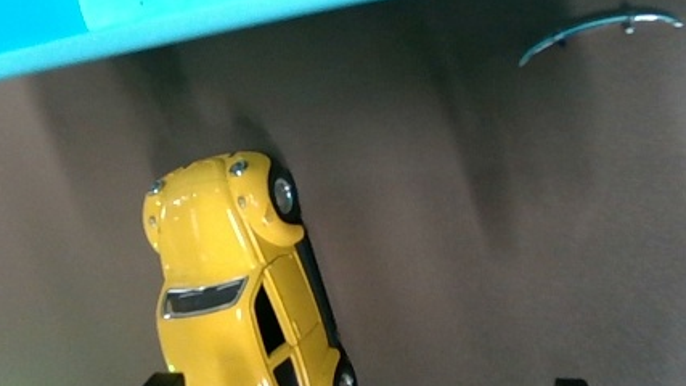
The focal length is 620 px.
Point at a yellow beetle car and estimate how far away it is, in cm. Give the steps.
Location: (246, 316)
Edges: (159, 339), (321, 288)
Size in pixels = √((321 - 159)² + (339 - 288)²) = 170 px
Actual size ≈ 5.2 cm
Depth = focal length · actual size / size in pixels = 620 · 5.2 / 170 = 19.0 cm
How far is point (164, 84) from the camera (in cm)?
20.6
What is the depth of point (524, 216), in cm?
18.6
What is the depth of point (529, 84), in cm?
17.7
